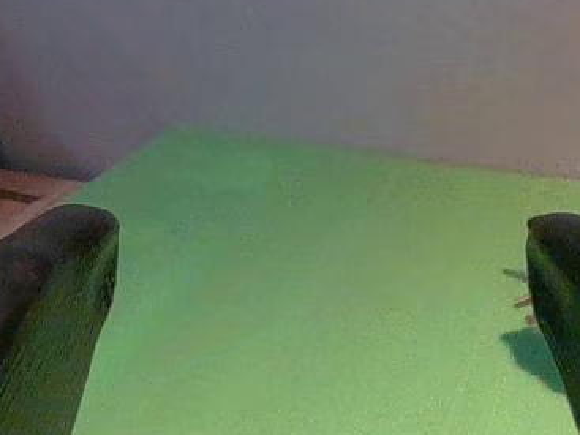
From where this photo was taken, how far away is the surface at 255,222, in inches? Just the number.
23
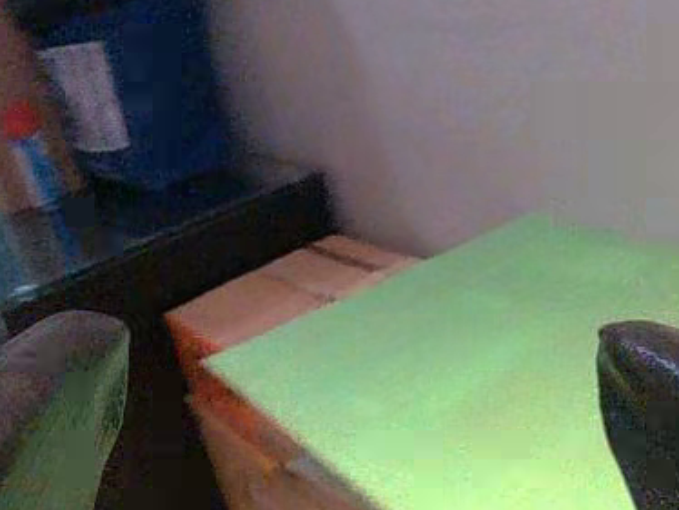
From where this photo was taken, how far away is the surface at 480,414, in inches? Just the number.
22
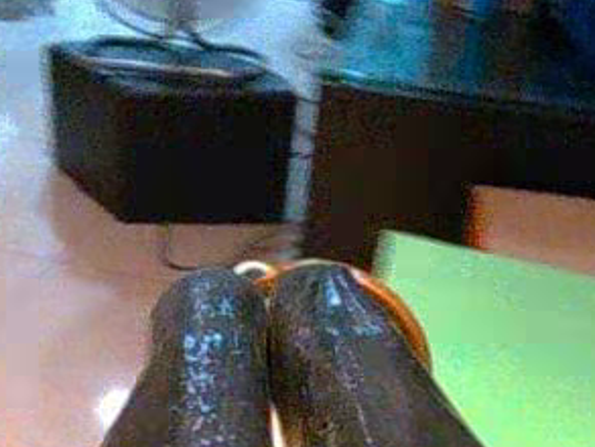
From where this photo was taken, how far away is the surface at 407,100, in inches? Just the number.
36
